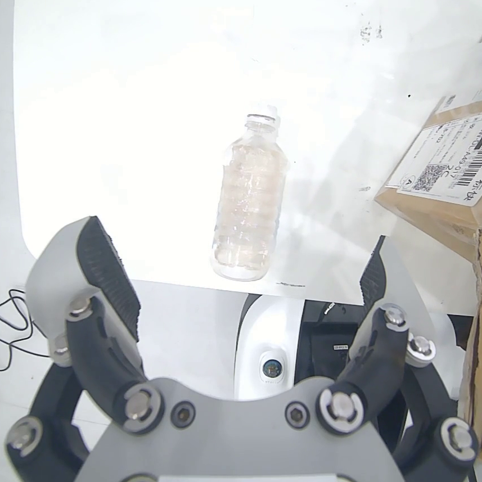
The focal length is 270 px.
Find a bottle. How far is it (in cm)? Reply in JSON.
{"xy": [248, 201], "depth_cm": 27.1}
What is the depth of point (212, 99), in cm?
30.1
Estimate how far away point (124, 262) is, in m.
0.346
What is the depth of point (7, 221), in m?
1.003
